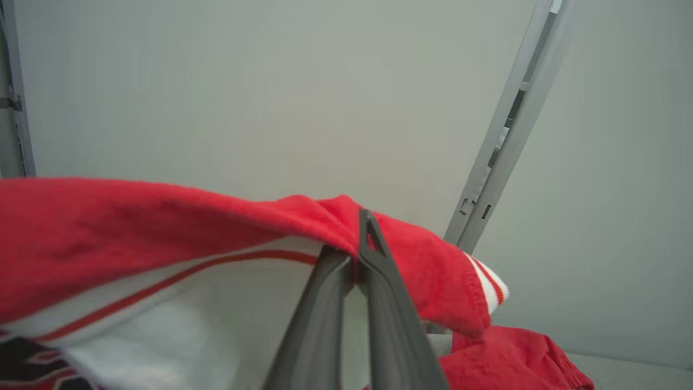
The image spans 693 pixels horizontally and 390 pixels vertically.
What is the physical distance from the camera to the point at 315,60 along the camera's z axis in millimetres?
488

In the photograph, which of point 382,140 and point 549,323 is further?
point 549,323

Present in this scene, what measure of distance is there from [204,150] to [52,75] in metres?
0.33

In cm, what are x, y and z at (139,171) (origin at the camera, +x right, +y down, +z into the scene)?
(-44.7, -4.9, 56.3)

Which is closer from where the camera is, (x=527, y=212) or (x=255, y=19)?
(x=255, y=19)

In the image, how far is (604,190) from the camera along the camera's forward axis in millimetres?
564

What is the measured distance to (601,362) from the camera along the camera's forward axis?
0.42m

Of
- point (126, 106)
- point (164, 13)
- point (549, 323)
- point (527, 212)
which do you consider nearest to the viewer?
point (164, 13)

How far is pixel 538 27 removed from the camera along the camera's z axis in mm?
472

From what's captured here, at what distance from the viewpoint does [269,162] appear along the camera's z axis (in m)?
0.56

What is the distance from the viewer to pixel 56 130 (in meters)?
0.53

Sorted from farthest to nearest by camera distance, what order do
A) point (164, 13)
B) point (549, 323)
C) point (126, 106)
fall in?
1. point (549, 323)
2. point (126, 106)
3. point (164, 13)

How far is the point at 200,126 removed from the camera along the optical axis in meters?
0.53

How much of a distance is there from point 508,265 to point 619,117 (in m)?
0.39

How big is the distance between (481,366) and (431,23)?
1.723 feet

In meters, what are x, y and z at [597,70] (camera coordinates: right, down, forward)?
(0.486, -0.239, 0.488)

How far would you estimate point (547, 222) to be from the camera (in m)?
0.59

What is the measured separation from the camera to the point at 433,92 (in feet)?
1.68

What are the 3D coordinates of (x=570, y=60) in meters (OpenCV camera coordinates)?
(0.427, -0.254, 0.486)

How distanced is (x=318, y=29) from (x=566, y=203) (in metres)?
0.64

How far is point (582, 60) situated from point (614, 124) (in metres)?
0.15

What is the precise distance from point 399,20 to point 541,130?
0.36 meters

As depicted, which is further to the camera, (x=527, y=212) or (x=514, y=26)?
(x=527, y=212)
